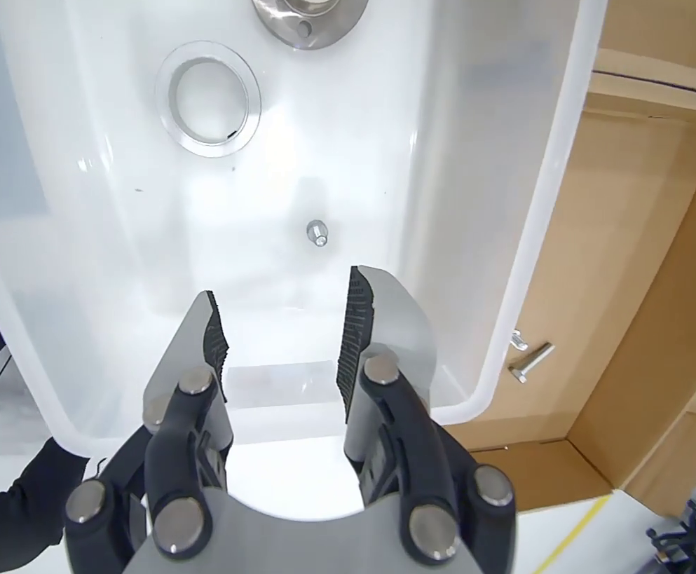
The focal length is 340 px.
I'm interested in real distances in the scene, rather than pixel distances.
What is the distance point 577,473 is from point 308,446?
0.27m

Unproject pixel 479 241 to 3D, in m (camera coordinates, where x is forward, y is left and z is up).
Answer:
(0.159, -0.058, 0.020)

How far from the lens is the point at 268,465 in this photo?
1.006ft

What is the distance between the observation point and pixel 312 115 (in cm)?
17.9

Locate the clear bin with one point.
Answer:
(568, 114)

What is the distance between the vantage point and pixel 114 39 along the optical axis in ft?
0.48

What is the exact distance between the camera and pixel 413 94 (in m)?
0.18

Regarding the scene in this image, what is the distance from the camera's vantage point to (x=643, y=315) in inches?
11.66

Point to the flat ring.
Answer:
(209, 101)

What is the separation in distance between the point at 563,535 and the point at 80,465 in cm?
281.8

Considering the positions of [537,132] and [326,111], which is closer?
[537,132]

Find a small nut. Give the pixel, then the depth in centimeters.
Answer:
(317, 232), 20.1 centimeters

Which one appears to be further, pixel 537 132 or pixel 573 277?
pixel 573 277

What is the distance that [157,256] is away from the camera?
0.644 feet

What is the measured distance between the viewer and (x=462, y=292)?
17.5 centimetres

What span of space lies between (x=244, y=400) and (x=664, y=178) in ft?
1.03

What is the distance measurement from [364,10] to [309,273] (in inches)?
5.53

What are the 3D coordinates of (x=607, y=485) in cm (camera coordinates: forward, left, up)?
(32.5, -24.8, -19.0)

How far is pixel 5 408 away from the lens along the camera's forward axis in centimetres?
95.6

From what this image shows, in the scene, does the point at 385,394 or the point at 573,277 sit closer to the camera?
the point at 385,394

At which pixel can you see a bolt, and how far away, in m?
(529, 362), 0.294 m
